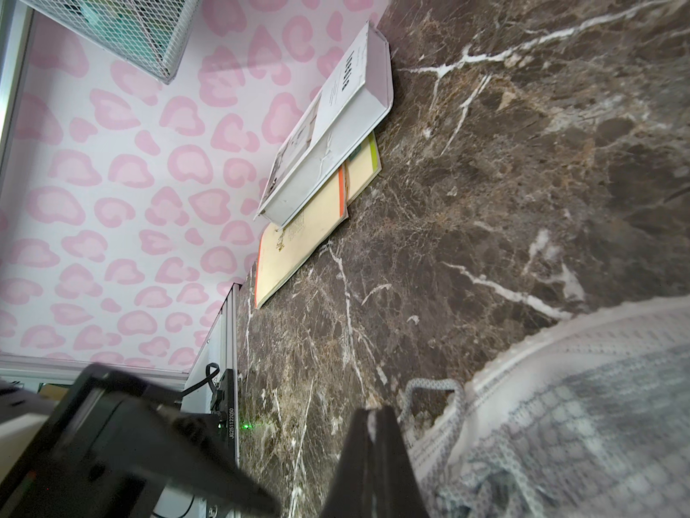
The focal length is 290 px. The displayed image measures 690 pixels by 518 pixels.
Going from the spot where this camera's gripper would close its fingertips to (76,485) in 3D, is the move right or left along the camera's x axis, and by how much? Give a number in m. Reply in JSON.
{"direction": "left", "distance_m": 0.103}

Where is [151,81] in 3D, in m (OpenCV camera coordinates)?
(-0.303, -0.262, 0.485)

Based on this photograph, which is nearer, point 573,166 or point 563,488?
point 563,488

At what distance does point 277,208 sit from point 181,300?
386 millimetres

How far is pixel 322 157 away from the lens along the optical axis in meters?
0.383

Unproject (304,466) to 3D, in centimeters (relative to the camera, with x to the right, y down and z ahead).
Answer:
(-3.8, 18.7, 28.3)

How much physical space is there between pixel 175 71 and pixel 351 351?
42.2cm

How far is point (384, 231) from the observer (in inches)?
11.54

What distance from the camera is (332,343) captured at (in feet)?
1.007

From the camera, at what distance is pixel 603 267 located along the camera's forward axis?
13.6 centimetres

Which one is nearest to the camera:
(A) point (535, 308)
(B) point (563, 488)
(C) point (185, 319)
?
(B) point (563, 488)

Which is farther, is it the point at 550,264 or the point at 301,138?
the point at 301,138

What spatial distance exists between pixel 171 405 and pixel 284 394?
0.242m

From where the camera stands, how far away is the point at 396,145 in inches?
12.69

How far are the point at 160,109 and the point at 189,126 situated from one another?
44 millimetres

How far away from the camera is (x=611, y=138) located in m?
0.150

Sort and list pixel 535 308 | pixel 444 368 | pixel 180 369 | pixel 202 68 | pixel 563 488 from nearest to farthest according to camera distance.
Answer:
pixel 563 488, pixel 535 308, pixel 444 368, pixel 202 68, pixel 180 369

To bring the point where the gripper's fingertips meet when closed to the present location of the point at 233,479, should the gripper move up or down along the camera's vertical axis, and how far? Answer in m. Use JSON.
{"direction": "down", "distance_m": 0.031}

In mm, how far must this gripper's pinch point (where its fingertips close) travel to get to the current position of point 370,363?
161

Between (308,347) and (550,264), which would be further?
(308,347)

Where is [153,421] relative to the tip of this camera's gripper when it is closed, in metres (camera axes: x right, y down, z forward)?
(-0.083, 0.009, 0.026)

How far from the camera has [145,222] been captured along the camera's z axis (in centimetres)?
58.8

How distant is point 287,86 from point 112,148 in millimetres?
308

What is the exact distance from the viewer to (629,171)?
0.138 metres

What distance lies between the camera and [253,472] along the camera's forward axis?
36.0cm

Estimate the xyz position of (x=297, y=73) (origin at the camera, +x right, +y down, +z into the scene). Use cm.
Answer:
(-8.3, -31.0, 53.0)

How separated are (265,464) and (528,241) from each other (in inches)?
14.01
